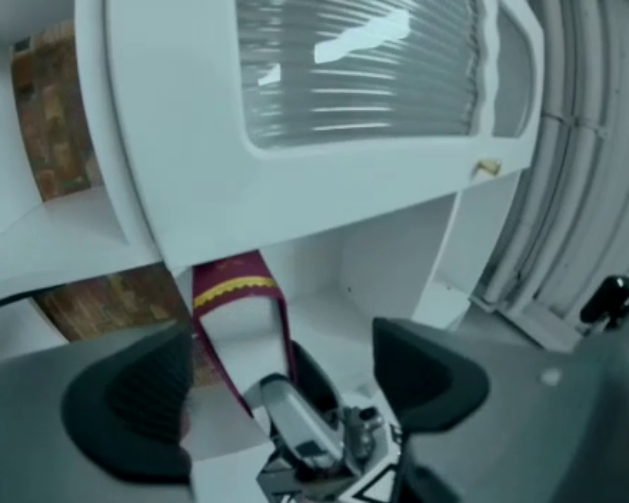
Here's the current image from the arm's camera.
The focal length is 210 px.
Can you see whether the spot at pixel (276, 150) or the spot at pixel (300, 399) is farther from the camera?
the spot at pixel (300, 399)
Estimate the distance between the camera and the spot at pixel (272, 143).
Estimated at 10.5 centimeters.
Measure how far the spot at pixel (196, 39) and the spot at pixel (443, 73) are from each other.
That's roughly 19.3 centimeters.
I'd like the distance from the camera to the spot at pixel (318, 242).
Maybe 51.4 centimeters.
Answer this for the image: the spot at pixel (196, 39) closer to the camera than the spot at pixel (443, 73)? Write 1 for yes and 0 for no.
1
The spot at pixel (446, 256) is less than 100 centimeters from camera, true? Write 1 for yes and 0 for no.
1
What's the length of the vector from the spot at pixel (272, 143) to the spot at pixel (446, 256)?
It's about 67.5 centimeters.
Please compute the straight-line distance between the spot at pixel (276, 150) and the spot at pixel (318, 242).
They're about 41.2 centimeters apart.
